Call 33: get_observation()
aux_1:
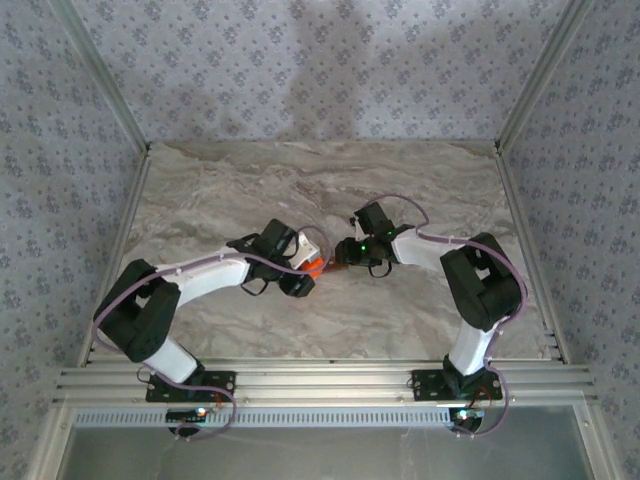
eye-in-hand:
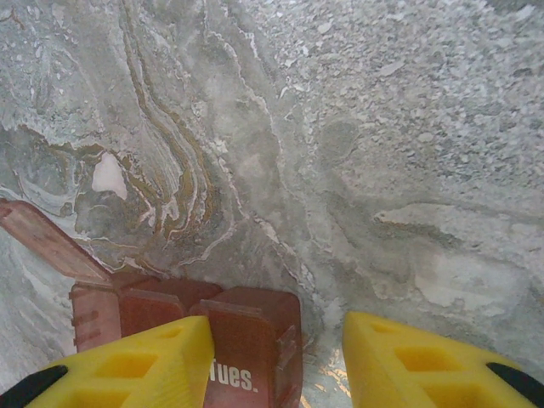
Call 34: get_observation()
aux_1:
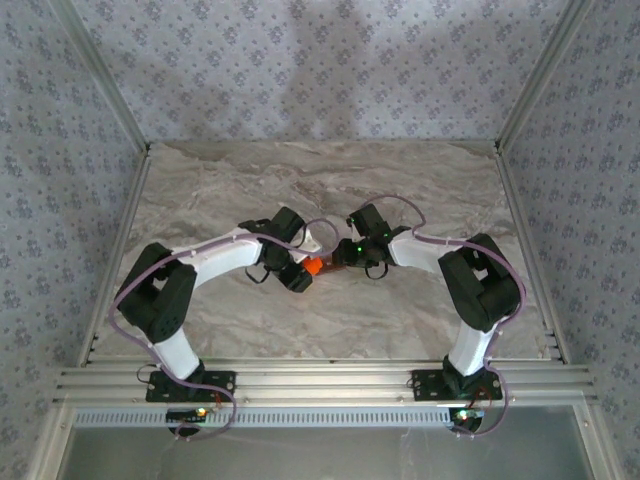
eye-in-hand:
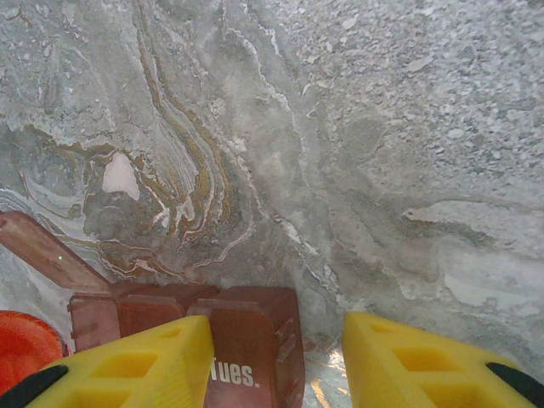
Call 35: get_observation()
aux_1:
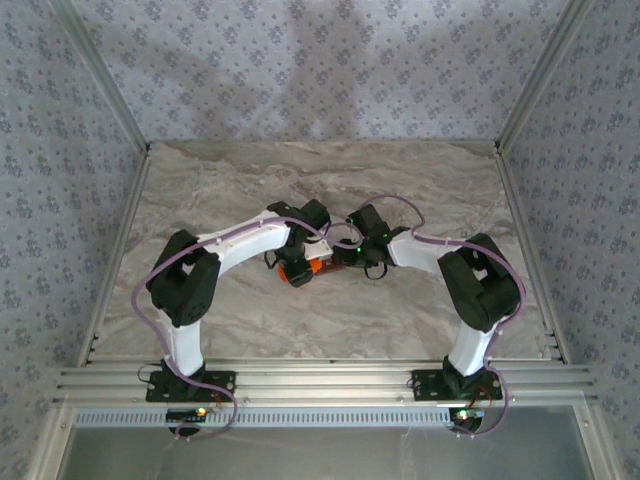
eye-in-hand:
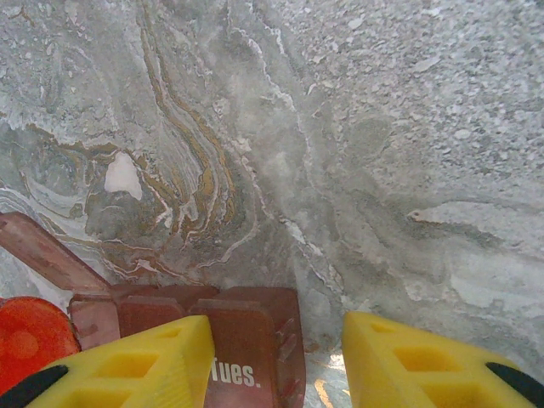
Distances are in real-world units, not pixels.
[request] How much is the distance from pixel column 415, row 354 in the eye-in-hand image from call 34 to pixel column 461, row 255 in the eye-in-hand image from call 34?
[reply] 30mm.
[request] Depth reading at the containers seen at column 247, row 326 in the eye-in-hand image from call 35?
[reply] 89mm.
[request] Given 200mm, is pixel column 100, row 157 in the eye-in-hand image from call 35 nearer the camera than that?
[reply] Yep.
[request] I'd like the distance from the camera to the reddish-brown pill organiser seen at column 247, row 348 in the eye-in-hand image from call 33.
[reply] 89mm.
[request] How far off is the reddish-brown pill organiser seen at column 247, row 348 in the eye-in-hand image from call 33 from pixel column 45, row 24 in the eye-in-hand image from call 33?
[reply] 165mm.
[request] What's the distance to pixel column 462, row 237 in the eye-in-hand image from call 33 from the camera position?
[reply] 84mm.
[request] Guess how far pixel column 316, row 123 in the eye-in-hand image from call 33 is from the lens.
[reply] 98mm.
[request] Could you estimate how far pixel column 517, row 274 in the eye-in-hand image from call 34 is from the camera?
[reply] 81mm.
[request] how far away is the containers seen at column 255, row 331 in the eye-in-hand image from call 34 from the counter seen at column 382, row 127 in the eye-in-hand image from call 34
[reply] 65mm.
